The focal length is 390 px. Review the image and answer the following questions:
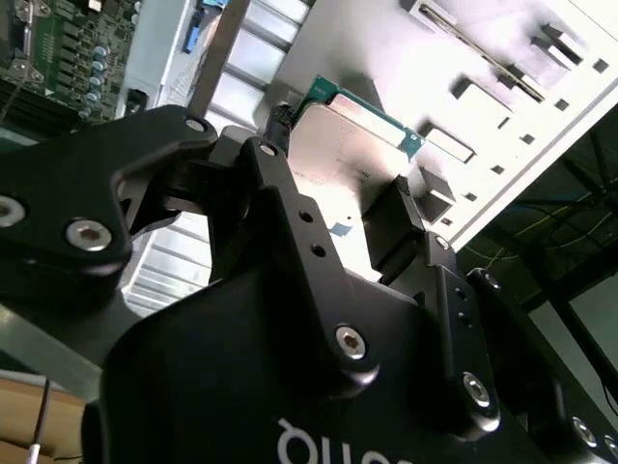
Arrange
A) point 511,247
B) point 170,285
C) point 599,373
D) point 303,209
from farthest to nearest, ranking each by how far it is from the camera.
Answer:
point 511,247 > point 599,373 > point 170,285 > point 303,209

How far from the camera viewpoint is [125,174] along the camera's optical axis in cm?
8.0

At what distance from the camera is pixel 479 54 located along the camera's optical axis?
0.311 metres

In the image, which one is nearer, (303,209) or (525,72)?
(303,209)

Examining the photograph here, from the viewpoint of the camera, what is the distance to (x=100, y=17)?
0.287 metres

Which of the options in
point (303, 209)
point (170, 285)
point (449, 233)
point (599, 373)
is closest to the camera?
point (303, 209)

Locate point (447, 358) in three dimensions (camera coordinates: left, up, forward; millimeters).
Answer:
(-29, -26, 79)

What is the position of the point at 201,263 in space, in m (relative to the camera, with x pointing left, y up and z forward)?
(0.132, -0.041, 0.479)

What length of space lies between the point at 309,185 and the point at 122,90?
0.331ft

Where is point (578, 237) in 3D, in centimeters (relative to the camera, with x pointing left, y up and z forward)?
(-109.0, -2.7, 151.7)

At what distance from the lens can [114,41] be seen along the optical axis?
0.975ft

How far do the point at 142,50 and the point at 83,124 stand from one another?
0.217 m

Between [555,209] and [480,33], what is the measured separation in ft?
4.532

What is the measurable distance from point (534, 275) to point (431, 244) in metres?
1.557

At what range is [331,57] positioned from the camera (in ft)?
1.053

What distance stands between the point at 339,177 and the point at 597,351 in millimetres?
1379

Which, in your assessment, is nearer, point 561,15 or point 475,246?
point 561,15

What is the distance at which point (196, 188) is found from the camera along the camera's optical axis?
0.352 feet

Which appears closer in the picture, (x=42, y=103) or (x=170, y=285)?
(x=42, y=103)

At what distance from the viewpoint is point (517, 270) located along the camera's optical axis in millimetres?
1635

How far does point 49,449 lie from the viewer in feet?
3.650

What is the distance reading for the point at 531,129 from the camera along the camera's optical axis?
36.9 cm

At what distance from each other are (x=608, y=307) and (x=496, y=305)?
4.684ft
